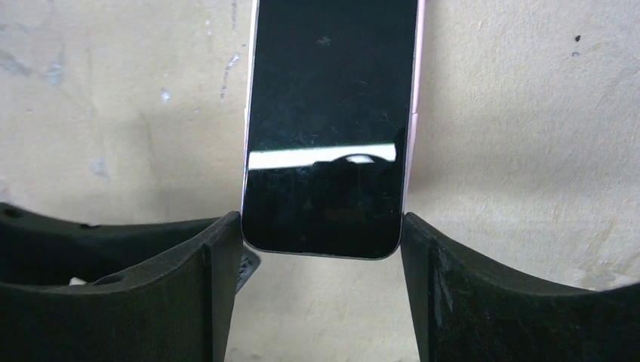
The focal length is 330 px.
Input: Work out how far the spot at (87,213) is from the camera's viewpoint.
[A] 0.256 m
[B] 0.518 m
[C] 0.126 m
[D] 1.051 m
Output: [A]
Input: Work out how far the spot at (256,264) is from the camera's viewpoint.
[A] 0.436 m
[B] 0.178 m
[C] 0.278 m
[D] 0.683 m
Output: [B]
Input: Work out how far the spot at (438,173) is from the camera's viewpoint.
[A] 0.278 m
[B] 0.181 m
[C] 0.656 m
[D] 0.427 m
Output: [B]
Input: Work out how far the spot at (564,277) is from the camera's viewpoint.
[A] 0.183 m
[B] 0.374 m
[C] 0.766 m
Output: [A]
